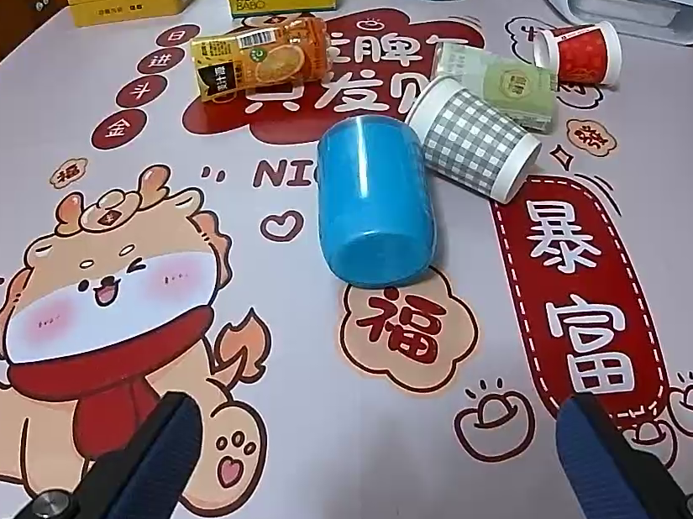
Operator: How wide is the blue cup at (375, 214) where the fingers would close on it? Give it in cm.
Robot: About 6.7 centimetres across.
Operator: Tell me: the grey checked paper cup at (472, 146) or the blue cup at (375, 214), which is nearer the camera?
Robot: It looks like the blue cup is nearer.
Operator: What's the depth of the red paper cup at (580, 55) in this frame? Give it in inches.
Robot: The depth is 18.1 inches.
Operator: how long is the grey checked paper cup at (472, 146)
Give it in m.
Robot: I'd guess 0.091 metres.
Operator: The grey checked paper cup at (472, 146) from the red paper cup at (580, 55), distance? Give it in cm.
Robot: Close to 22.4 centimetres.
